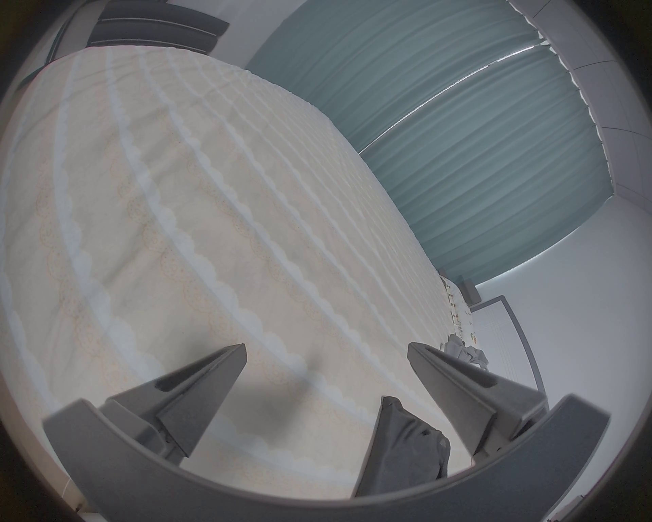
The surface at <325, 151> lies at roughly 513 mm from the camera.
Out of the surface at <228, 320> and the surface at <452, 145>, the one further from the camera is the surface at <452, 145>.
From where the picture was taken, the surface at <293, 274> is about 192 mm away.
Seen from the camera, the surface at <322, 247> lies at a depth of 255 mm.
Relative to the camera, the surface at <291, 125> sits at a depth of 409 mm.
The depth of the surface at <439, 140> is 1062 mm.
